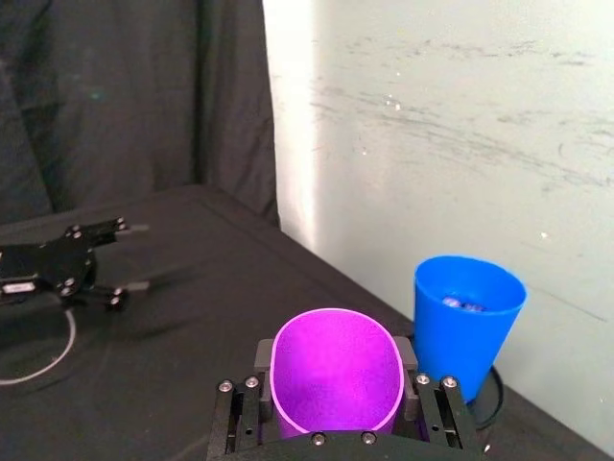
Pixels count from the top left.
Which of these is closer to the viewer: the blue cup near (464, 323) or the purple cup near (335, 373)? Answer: purple cup
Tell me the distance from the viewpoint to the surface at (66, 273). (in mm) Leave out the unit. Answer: 347
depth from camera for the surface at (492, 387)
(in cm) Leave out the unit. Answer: 25.5
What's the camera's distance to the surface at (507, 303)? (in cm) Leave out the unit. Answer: 23.2
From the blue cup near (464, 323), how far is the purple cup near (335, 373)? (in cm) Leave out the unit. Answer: 8.1
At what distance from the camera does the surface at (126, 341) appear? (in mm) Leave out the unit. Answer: 425
